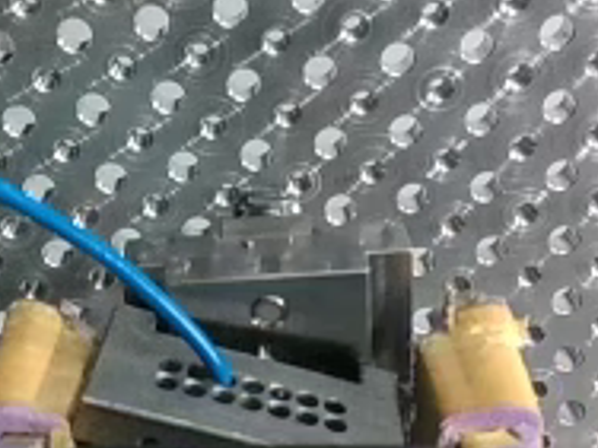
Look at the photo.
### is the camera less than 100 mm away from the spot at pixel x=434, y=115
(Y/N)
N

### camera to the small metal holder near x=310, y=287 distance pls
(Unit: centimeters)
13.5 cm

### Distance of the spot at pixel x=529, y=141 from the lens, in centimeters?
25.8 cm

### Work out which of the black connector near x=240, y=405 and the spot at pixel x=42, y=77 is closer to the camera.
The black connector near x=240, y=405

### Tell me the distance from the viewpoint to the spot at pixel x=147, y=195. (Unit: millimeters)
257 mm

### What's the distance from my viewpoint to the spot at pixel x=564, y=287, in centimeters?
27.8 cm

